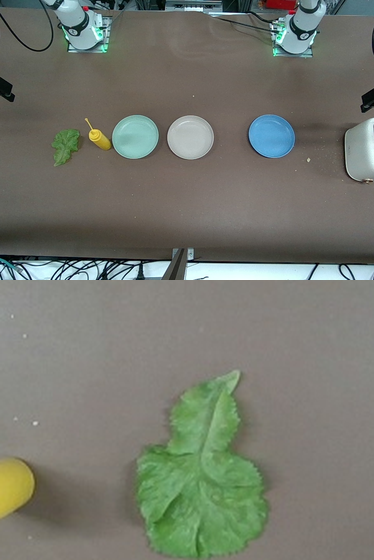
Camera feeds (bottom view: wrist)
the green lettuce leaf at pixel 201,484_width:
10cm
the green lettuce leaf at pixel 201,484 camera range:
56cm
length of the green lettuce leaf at pixel 201,484:
14cm
